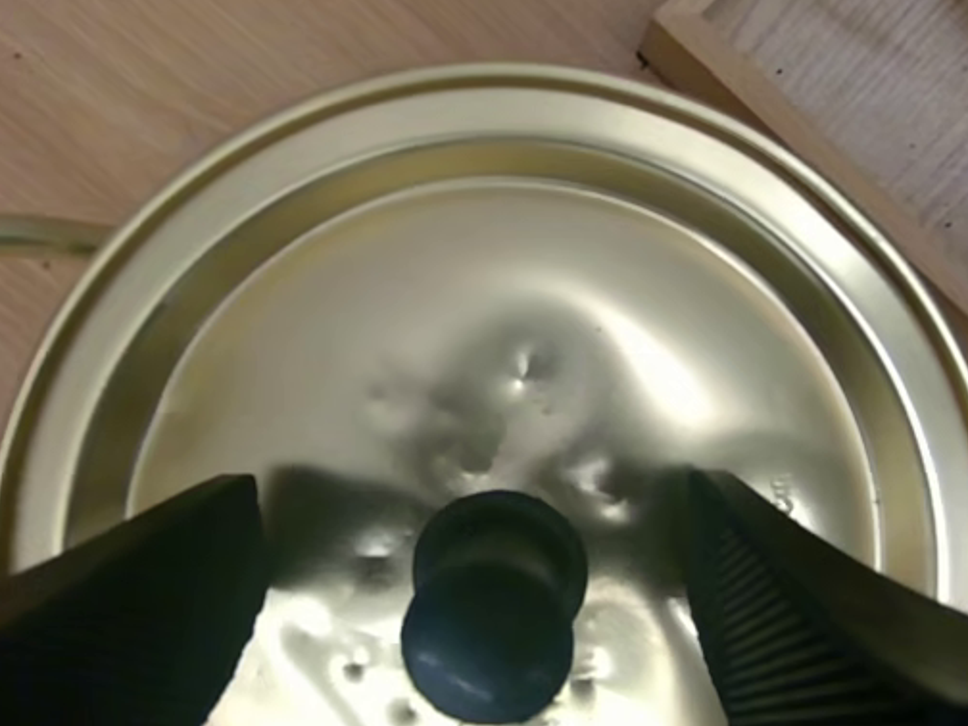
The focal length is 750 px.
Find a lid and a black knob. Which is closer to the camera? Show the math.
Lid: pixel (554, 285), depth: about 12.5 cm
Black knob: pixel (498, 569), depth: about 9.6 cm
Compare the depths: 9.6 < 12.5
Closer: black knob
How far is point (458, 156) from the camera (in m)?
0.124
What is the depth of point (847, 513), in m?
0.127
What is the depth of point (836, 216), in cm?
12.4
